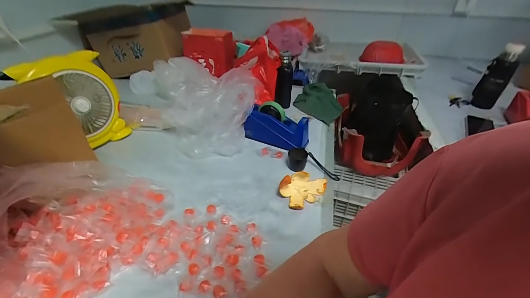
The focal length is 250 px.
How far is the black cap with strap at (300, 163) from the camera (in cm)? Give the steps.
Edges: (287, 165), (338, 176)
True span ≈ 14.6 cm
Span in the image = √((338 - 287)² + (176 - 165)²) = 52 px
Distance from the camera = focal length · true span / span in the image = 250 · 14.6 / 52 = 70.2 cm
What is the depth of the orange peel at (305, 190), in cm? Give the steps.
Edges: (278, 190), (325, 190)
True span ≈ 11.6 cm
Span in the image = 325 - 278 = 47 px
Distance from the camera = focal length · true span / span in the image = 250 · 11.6 / 47 = 61.7 cm
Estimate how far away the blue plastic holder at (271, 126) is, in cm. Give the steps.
Edges: (244, 123), (308, 140)
True span ≈ 20.4 cm
Span in the image = √((308 - 244)² + (140 - 123)²) = 66 px
Distance from the camera = focal length · true span / span in the image = 250 · 20.4 / 66 = 77.3 cm
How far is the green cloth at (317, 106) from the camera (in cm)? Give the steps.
Edges: (302, 88), (340, 114)
True span ≈ 18.2 cm
Span in the image = √((340 - 302)² + (114 - 88)²) = 46 px
Distance from the camera = focal length · true span / span in the image = 250 · 18.2 / 46 = 98.9 cm
